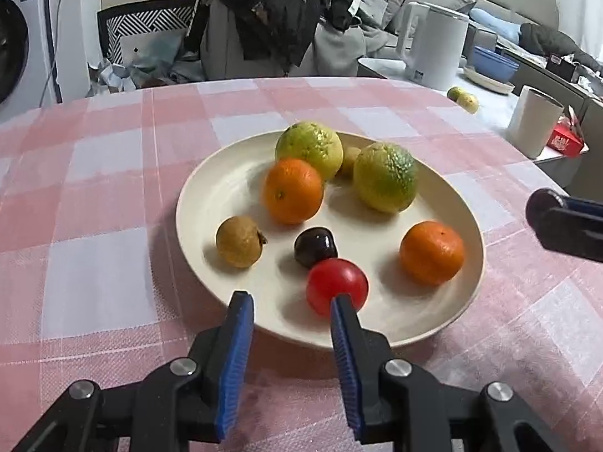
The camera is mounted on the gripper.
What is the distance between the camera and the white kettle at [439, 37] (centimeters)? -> 73.0
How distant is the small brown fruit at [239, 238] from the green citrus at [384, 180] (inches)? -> 4.1
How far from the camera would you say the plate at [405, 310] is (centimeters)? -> 18.3
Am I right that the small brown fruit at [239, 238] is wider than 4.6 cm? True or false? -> False.
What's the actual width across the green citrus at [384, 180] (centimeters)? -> 4.4
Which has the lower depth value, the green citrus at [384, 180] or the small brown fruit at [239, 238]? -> small brown fruit
